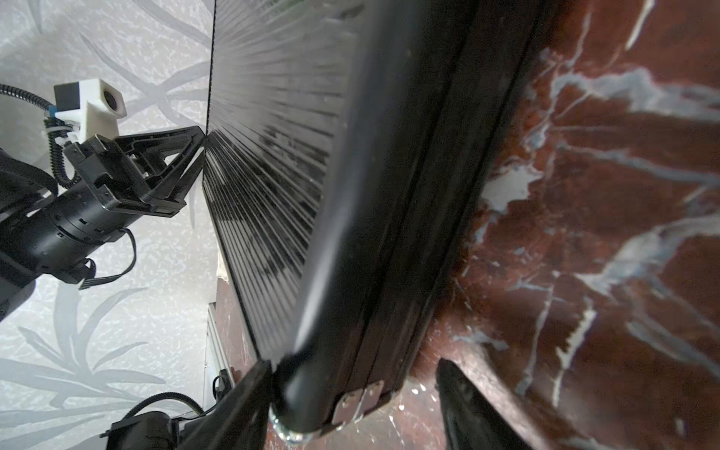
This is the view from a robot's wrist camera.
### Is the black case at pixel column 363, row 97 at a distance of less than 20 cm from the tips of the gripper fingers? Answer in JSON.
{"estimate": true}

